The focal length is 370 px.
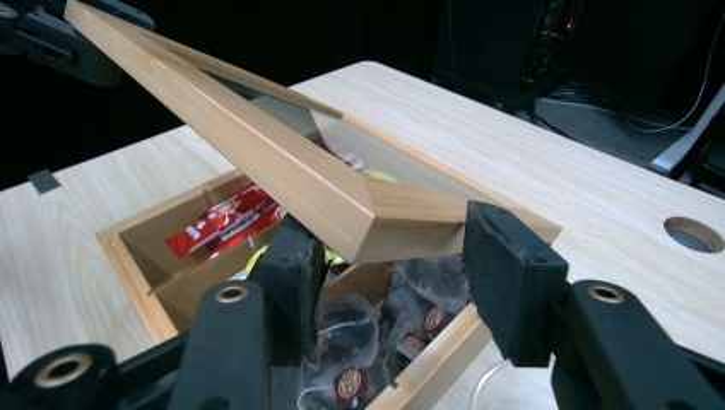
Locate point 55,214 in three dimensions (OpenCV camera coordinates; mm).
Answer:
(-319, 10, 384)

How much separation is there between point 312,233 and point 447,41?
188.7cm

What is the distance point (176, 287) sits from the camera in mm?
235

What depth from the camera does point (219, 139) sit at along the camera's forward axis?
0.107 meters

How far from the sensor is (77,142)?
70.5 centimetres

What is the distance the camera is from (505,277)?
0.077 metres

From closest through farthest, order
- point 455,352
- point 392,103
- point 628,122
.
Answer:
point 455,352 → point 392,103 → point 628,122

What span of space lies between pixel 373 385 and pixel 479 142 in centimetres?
36.8

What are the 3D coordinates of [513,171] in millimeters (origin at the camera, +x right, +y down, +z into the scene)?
(180, -39, 441)

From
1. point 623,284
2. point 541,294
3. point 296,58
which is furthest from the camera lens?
point 296,58

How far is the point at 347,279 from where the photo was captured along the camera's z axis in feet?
0.788

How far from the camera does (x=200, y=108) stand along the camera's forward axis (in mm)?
116

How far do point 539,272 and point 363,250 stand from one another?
3.4cm

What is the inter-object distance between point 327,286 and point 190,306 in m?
0.097

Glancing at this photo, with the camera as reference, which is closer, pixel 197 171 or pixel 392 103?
pixel 197 171

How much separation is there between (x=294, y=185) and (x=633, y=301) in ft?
0.230

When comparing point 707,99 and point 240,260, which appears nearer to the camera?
point 240,260

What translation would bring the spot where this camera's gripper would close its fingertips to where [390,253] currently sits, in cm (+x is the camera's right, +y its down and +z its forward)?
(-0.2, 0.5, -2.5)

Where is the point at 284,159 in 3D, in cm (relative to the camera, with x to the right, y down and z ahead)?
(-1.8, -1.1, 8.9)

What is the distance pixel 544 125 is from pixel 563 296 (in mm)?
1897

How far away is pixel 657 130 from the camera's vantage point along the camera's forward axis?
5.416 ft

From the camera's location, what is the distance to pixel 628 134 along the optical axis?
168.5 cm

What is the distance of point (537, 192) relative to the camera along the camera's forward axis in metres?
0.413

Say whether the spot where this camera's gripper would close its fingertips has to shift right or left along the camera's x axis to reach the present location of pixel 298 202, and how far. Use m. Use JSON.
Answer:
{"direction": "left", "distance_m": 0.024}

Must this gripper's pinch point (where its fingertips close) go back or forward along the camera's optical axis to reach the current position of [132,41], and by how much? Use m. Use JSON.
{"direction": "forward", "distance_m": 0.049}

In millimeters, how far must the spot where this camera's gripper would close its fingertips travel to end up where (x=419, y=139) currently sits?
397

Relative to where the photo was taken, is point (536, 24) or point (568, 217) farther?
point (536, 24)
